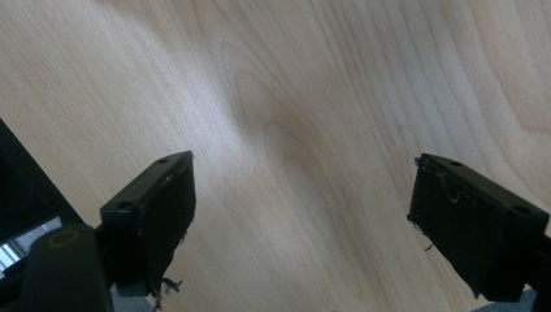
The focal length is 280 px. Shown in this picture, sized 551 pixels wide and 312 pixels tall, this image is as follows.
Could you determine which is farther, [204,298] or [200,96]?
[204,298]

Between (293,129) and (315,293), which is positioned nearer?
(293,129)

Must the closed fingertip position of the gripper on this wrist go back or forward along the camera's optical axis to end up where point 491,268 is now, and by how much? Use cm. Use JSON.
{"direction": "back", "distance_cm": 4.6}

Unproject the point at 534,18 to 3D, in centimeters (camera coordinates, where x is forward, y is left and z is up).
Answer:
(13.5, -12.4, 6.6)

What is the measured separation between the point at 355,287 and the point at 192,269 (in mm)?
103

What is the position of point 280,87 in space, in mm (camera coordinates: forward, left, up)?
(146, -3, 35)

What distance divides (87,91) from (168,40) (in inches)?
2.02

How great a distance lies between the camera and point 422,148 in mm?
154

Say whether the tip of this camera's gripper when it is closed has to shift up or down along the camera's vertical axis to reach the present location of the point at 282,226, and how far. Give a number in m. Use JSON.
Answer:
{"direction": "down", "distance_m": 0.036}

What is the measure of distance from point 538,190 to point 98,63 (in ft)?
0.819

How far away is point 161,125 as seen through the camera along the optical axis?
0.152 metres

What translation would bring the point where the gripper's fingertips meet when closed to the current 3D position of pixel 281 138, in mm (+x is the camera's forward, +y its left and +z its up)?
(41, 5, 16)

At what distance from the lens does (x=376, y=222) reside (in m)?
0.166

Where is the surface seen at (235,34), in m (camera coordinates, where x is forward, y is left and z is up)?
(0.139, 0.019, 0.060)

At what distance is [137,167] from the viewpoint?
0.519 feet

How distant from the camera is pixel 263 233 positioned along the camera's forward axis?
0.168 meters

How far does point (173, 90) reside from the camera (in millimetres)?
147

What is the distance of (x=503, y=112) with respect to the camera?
14.7cm

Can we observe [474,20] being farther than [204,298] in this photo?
No

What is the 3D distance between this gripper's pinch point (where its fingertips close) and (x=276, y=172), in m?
0.047

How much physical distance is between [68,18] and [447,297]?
0.881 feet

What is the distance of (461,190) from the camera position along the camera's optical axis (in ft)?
0.245

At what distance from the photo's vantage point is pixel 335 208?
6.45 inches

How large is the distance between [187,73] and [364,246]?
0.141 metres

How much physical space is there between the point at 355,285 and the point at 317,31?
151 mm
